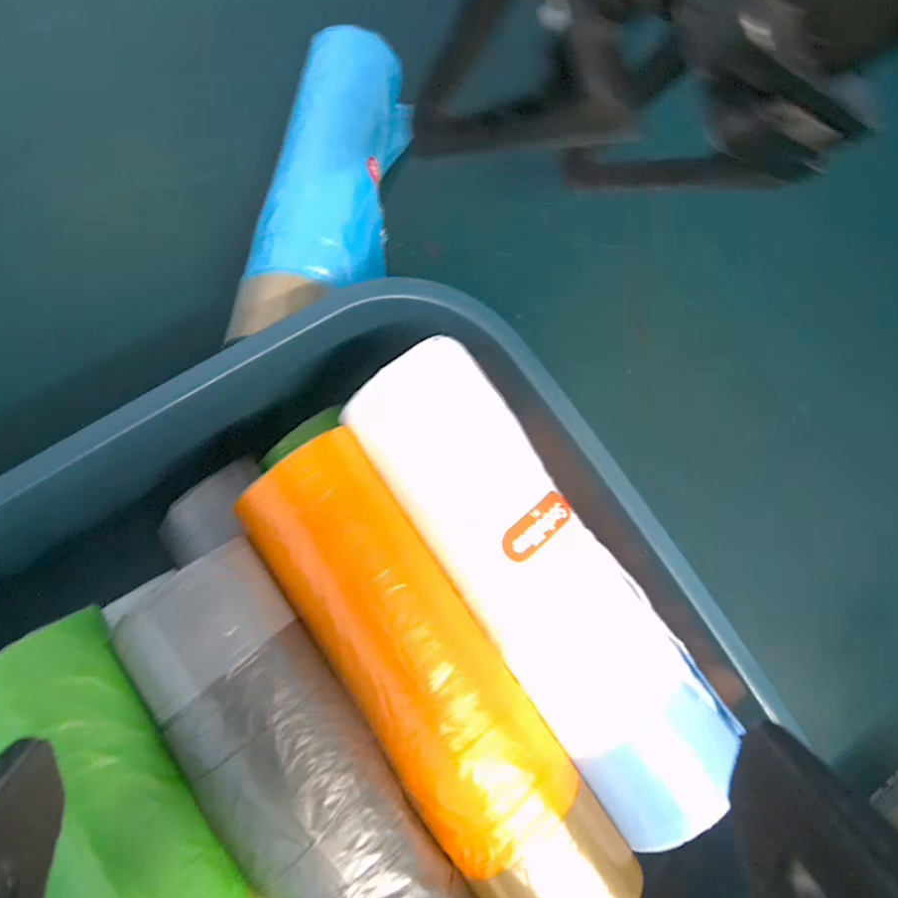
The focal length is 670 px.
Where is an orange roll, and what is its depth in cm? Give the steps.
Position in the image: (510, 810)
Edges: (377, 737), (499, 655)
Apparent size = √((499 - 377)² + (737 - 655)²) = 147 px
True size ≈ 3.9 cm
Distance = focal length · true size / apparent size = 670 · 3.9 / 147 = 17.8 cm
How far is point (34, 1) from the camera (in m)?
0.317
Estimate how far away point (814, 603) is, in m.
0.295
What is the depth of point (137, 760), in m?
0.167
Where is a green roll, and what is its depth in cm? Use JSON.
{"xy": [146, 859], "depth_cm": 15.8}
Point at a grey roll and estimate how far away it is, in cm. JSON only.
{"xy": [265, 731], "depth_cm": 17.0}
